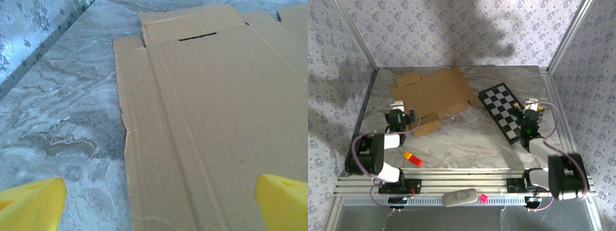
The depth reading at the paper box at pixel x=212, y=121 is 19 centimetres.
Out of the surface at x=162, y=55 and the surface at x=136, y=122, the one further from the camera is the surface at x=162, y=55.
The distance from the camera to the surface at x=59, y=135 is 20 centimetres.
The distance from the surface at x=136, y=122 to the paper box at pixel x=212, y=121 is 8 centimetres.
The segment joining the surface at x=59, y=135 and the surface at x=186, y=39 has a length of 22 centimetres.
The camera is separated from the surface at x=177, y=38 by 29 centimetres.
